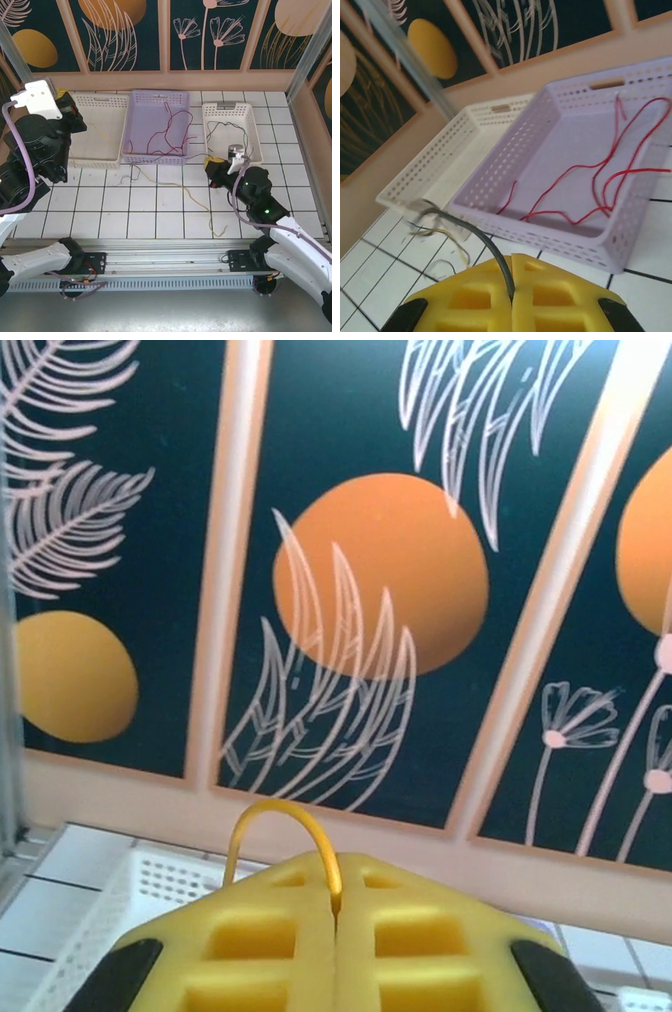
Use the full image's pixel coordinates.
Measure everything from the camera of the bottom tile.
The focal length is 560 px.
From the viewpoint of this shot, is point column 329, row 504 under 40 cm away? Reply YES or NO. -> NO
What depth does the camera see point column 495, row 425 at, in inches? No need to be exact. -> 21
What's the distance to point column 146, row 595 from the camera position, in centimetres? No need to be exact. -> 61
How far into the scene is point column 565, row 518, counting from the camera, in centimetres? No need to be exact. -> 56
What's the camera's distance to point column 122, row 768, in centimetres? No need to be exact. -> 72
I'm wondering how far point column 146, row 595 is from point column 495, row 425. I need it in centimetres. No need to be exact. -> 40
